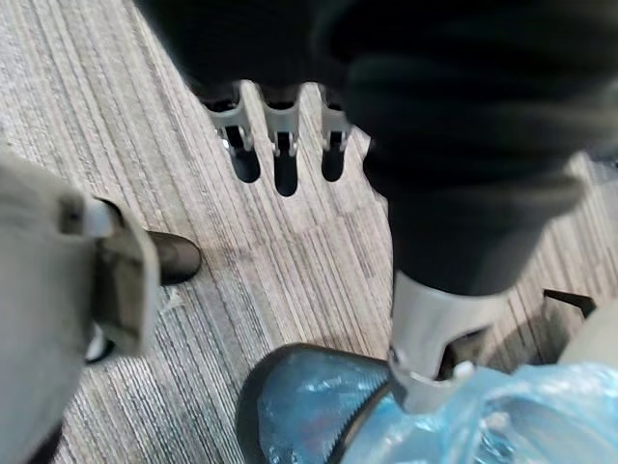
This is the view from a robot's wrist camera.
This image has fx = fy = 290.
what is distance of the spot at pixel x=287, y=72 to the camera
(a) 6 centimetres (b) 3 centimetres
(a) 6 centimetres

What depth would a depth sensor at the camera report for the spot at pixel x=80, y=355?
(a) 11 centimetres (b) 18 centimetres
(a) 11 centimetres

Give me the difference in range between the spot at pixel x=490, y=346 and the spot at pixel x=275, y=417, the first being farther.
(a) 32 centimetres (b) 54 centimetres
(a) 32 centimetres

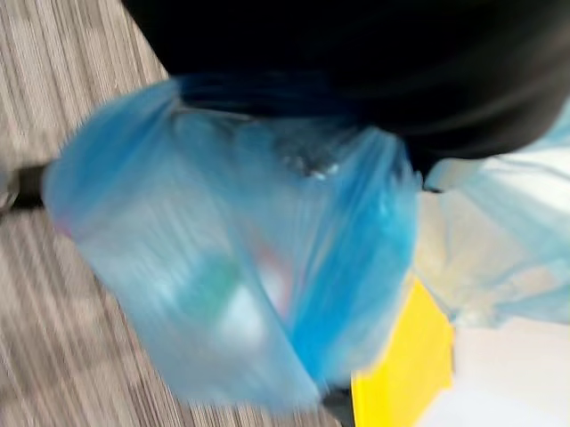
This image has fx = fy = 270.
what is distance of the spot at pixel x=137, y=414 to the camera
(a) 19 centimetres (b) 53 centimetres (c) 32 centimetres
(b) 53 centimetres

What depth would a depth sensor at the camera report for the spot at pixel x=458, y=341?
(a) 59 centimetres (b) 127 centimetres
(a) 59 centimetres

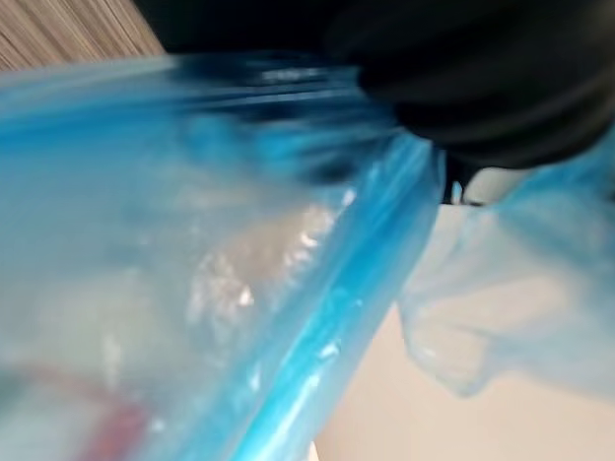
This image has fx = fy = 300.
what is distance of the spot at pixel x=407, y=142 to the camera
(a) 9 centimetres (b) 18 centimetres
(a) 9 centimetres

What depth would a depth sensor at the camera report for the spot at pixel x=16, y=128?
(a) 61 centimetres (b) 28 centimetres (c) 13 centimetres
(c) 13 centimetres

